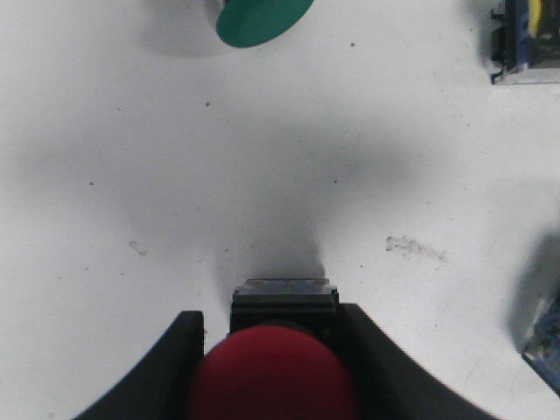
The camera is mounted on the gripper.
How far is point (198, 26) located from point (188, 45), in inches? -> 0.3 in
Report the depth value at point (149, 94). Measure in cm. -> 16.0 cm
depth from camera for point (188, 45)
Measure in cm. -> 15.9 cm
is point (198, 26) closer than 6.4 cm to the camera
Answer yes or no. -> No
